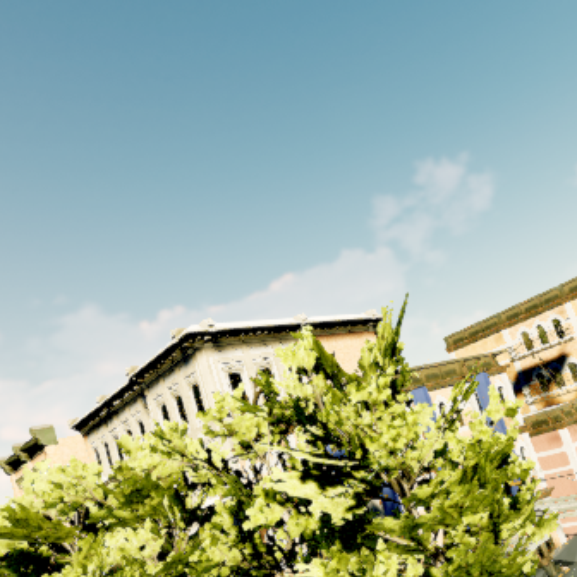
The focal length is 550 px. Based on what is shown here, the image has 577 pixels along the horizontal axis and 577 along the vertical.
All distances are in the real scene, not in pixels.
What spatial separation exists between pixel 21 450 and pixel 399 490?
38.6 meters

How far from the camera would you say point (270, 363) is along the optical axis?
82.2 feet

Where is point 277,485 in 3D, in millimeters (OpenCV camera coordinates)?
(-172, 3675, 9858)

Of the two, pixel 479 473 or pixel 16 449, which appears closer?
pixel 479 473

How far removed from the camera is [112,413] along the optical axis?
30.9 m

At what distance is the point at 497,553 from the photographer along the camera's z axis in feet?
26.9

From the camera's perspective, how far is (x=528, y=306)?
29.2m

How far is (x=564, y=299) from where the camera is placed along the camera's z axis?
27405 millimetres

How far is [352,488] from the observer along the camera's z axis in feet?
36.3

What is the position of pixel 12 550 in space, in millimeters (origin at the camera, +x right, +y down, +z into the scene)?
(-10947, 10774, 22892)

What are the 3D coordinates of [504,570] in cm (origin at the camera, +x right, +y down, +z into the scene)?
(370, 489, 848)

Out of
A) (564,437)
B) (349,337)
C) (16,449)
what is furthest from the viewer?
(16,449)

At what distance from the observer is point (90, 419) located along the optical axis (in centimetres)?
3280

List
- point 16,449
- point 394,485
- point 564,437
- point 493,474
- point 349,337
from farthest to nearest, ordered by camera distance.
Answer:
point 16,449
point 349,337
point 564,437
point 394,485
point 493,474

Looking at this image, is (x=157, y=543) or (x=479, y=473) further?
(x=157, y=543)

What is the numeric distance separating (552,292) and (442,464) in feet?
69.1

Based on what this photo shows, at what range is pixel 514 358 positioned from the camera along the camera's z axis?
29656mm

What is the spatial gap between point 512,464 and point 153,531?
11.3 metres

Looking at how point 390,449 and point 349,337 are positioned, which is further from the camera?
point 349,337

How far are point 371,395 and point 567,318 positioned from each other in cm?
2327

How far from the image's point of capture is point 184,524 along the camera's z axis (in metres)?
16.8

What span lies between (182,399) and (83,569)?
7.93 meters

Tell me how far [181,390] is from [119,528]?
25.8 ft
